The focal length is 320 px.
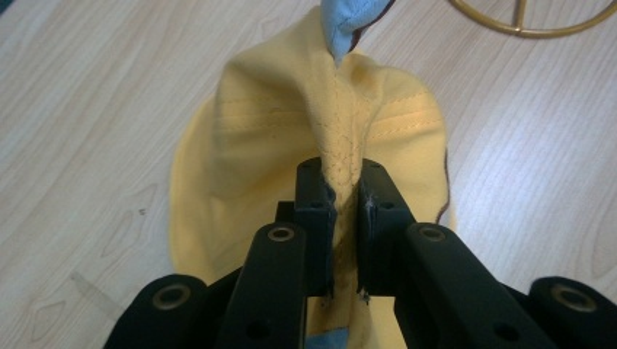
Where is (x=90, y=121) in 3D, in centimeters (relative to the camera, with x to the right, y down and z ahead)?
(-16.6, -4.1, 23.9)

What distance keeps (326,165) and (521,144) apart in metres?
0.194

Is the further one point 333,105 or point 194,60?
point 194,60

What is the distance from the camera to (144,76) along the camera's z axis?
0.799ft

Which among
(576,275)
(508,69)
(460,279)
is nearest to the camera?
(460,279)

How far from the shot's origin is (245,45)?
24.4 centimetres

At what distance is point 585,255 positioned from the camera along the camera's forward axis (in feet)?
0.675

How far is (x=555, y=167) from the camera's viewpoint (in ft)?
0.709

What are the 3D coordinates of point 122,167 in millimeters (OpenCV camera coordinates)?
(-136, -5, 231)

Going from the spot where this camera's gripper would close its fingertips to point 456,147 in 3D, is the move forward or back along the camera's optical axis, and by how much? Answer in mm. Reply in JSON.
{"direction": "forward", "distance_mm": 108}

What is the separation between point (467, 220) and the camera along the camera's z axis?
21.2 cm

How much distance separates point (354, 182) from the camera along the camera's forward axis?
0.307ft

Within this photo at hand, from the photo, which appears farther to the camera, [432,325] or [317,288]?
[317,288]

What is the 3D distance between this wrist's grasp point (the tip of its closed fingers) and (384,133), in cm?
4.0

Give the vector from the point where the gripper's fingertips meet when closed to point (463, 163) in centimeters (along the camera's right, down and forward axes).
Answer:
(9.8, -1.5, 10.6)

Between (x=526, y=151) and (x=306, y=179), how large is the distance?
19.7 cm

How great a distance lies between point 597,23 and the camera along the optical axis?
0.233 meters

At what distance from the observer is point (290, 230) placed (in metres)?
0.074

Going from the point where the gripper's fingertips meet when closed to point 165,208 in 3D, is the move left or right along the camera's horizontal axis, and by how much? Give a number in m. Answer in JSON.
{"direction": "left", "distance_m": 0.112}

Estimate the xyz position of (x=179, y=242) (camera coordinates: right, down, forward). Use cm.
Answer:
(-8.6, 4.5, 21.0)

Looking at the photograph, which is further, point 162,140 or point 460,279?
point 162,140

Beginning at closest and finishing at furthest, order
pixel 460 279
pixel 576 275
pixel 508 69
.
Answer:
pixel 460 279
pixel 576 275
pixel 508 69

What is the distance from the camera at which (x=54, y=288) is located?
0.217 m

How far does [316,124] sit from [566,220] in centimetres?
21.2

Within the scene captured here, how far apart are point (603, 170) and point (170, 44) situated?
0.327 metres

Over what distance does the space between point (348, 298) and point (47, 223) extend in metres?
0.241

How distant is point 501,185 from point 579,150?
6.1 cm
